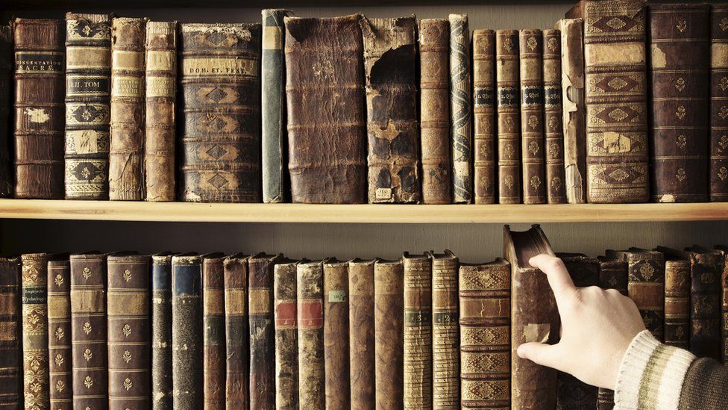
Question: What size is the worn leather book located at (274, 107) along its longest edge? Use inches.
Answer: ~8.7 in

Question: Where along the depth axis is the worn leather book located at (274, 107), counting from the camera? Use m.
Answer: ~0.921 m

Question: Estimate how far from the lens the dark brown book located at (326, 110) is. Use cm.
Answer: ~91.3 cm

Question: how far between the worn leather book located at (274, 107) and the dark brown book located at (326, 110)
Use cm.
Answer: ~6.1 cm

